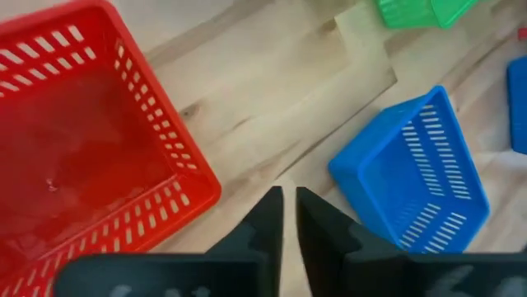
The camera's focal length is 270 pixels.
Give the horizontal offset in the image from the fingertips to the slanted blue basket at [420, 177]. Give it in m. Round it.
right by 0.17
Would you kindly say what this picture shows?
The picture shows colorful plastic baskets on a light wood-patterned surface, with a dark gripper at the bottom edge.
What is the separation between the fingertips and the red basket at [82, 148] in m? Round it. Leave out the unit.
0.14
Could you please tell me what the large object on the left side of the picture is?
A red plastic basket
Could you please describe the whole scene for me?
A light surface with a wood-grain pattern holds a red basket on the left and a blue basket on the right, both with slotted sides. Part of a green object is visible at the top, and part of another blue object is at the right edge. The dark jaws of a gripper reach in from the bottom of the view.
